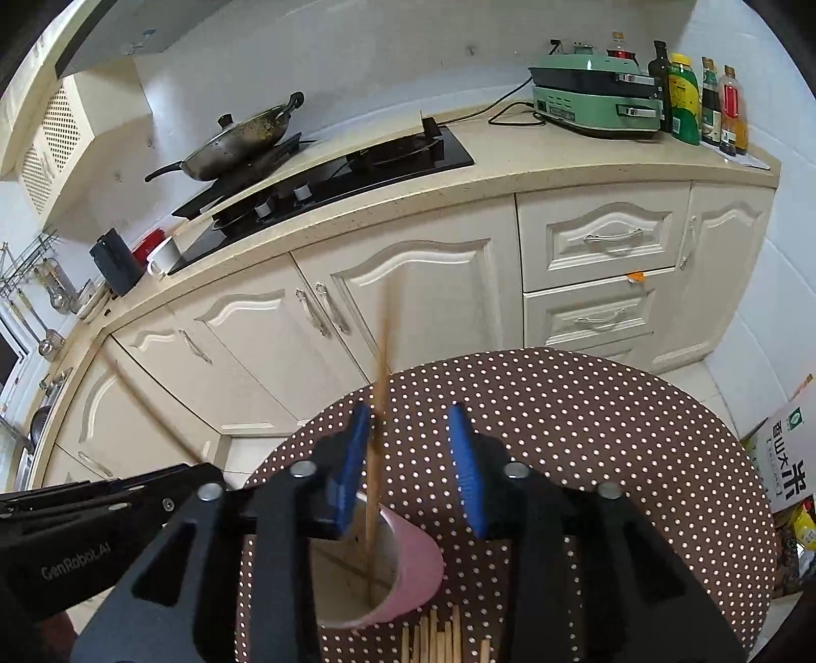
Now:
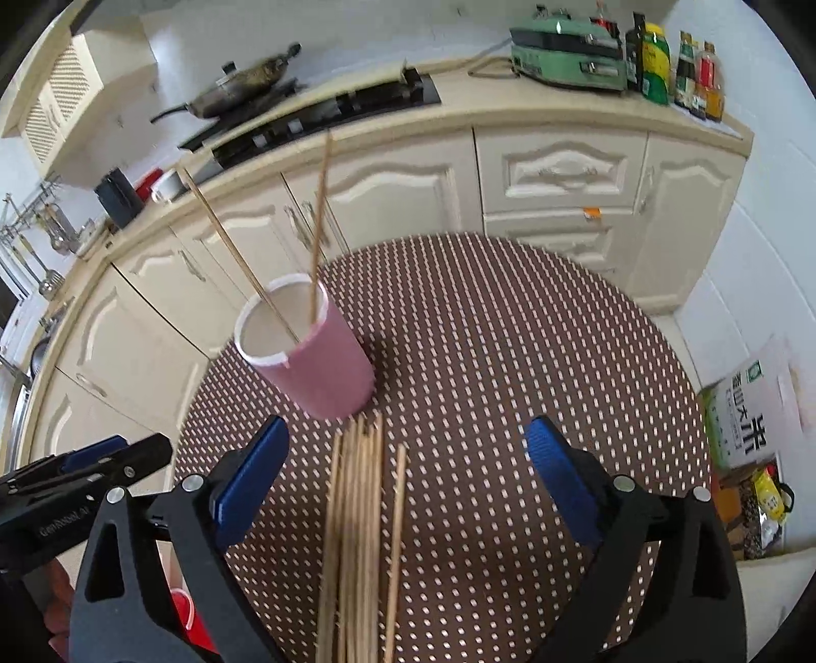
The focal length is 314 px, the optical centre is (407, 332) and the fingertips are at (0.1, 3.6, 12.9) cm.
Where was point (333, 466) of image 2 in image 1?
[404, 658]
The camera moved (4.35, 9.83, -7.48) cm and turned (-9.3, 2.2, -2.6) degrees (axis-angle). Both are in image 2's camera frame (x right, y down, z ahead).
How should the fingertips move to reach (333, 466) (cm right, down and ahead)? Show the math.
Match in image 1: (404, 658)
Lens distortion: too large to triangulate
Depth by eye ≈ 24.3 cm
Right of the camera ≈ -6.2 cm
Down from the camera ≈ 11.3 cm
From the fingertips = (right, down, depth) − fingertips = (-6.2, 11.3, 24.3) − (0.1, 3.6, 12.9) = (-6.3, 7.7, 11.4) cm
If I closed now, would that point be between the fingertips? no
